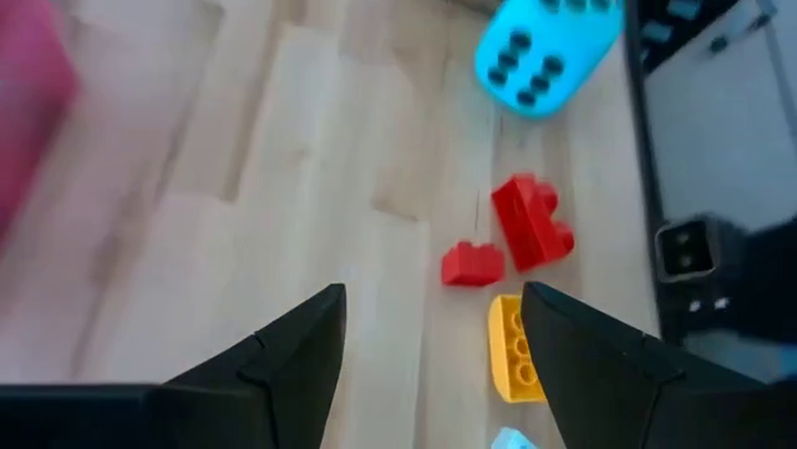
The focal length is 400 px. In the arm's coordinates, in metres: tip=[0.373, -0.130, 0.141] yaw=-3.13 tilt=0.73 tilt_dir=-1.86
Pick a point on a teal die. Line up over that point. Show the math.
Teal die: pixel (549, 38)
Going straight down, the gripper lands at: (356, 341)
Offset right in the image ≈ 0.114 m
Offset up in the image ≈ 0.197 m
Image right, in the arm's axes = (cos(yaw), sin(yaw)) = (cos(-3.13), sin(-3.13)) = (-1.000, -0.012)
Image up, in the arm's axes = (-sin(yaw), cos(yaw)) = (0.012, -1.000)
Move = offset right · image right + offset up · image up = 0.114 · (-1.000, -0.012) + 0.197 · (0.012, -1.000) = (-0.112, -0.198) m
Goal = tip + move = (0.373, -0.130) + (-0.112, -0.198) = (0.261, -0.328) m
Distance to move = √((-0.112)² + (-0.198)²) = 0.227 m
Lined up before the move (within 0.02 m)? 0.227 ≥ 0.02, so no
